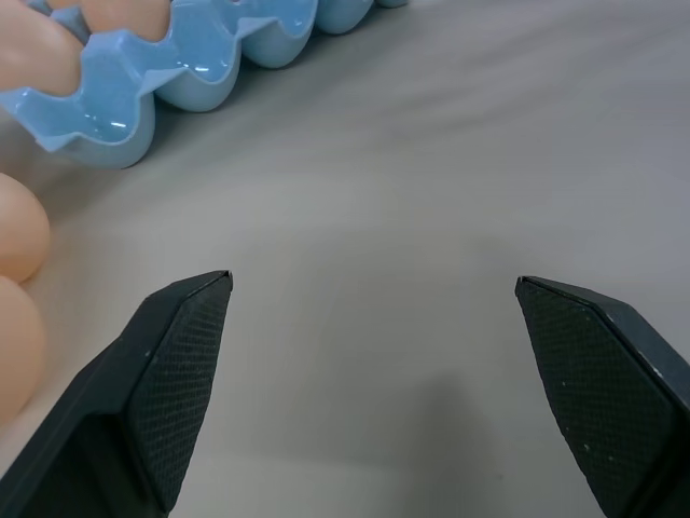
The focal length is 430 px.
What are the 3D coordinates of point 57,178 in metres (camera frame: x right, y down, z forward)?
(-0.131, -0.038, 0.192)

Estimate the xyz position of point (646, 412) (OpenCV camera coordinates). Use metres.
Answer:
(0.044, 0.022, 0.060)

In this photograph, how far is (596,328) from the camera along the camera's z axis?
0.071 meters

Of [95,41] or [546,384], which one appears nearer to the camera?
[546,384]

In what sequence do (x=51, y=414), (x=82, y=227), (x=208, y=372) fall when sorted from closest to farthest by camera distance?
1. (x=51, y=414)
2. (x=208, y=372)
3. (x=82, y=227)

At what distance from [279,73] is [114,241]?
12.2 centimetres

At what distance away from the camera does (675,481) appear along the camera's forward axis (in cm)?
5.6

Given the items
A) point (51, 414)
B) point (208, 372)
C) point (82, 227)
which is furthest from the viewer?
point (82, 227)

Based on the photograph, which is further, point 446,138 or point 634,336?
point 446,138

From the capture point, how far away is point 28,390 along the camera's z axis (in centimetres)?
12.3

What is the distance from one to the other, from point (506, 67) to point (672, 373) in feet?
0.580

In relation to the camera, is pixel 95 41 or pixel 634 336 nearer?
pixel 634 336

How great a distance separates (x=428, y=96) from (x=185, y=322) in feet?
0.528

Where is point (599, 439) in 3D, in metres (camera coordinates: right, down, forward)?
(0.043, 0.030, 0.070)

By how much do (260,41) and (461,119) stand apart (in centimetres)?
9.9

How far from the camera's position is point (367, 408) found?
10.9 centimetres

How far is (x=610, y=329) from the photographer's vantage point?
6.9 centimetres

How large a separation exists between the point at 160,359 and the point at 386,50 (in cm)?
21.0

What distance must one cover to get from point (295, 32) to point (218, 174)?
0.076 metres

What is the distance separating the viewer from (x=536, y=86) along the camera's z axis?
0.184 metres

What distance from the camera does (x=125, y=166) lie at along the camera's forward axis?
186 millimetres

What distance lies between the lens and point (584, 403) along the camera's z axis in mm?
74

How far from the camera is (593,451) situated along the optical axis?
0.234 ft
